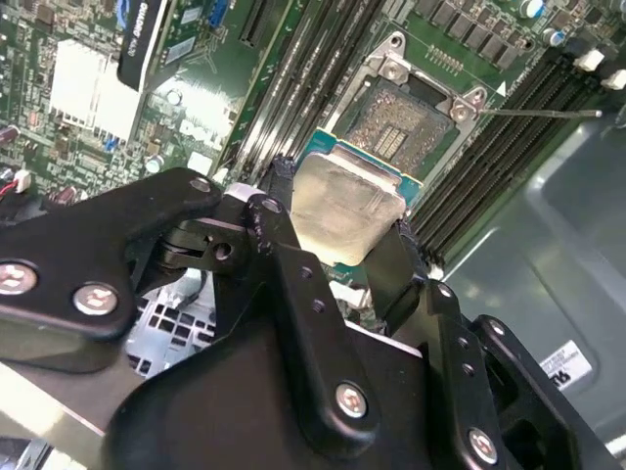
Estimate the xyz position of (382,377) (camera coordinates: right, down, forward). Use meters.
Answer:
(0.015, 0.029, 0.079)

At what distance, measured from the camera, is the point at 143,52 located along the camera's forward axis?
0.462 feet

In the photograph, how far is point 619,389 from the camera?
0.500ft

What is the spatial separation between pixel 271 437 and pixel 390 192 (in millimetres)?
100

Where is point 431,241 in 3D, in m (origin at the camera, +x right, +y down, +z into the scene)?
(0.083, 0.006, 0.268)

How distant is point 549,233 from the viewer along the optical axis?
214 millimetres

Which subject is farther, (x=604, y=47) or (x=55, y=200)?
(x=55, y=200)

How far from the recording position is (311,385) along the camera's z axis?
0.202 ft

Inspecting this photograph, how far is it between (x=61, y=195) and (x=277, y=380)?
0.249 metres

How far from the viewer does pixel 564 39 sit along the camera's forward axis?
7.70 inches

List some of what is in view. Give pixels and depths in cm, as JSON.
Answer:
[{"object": "thin locking lever", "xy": [538, 112], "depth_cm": 21.7}, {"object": "cpu", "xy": [342, 201], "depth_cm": 14.2}]

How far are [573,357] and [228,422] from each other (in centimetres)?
17.8

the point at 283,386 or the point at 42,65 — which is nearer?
the point at 283,386

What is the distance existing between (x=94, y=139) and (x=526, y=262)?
0.867ft

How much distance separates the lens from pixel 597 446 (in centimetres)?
8.3

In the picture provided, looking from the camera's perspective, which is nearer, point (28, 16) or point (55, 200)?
point (28, 16)

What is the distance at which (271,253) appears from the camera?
0.089 metres

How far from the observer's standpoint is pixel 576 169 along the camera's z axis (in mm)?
218
